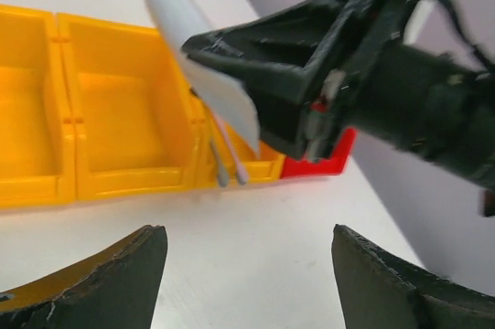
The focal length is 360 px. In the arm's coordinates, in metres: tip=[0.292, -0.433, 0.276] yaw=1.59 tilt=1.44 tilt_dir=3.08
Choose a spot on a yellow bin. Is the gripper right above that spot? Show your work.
Yellow bin: pixel (13, 128)
Spot straight below the gripper: (111, 324)
Gap right in the image: about -0.134 m
Gap up in the image: about 0.171 m
Image right, in the arm's axes = (cos(yaw), sin(yaw)) = (cos(1.59), sin(1.59)) = (-0.019, 1.000)
Image up, in the arm's axes = (-sin(yaw), cos(yaw)) = (-1.000, -0.019)
Move = gap right * image right + gap up * image up = -0.134 * (-0.019, 1.000) + 0.171 * (-1.000, -0.019) = (-0.168, -0.137) m
Goal = tip + move = (0.292, -0.433) + (-0.168, -0.137) = (0.124, -0.570) m
Distance to move = sqrt((-0.168)^2 + (-0.137)^2) = 0.217 m
Lined up (within 0.02 m)? 0.217 >= 0.02, so no
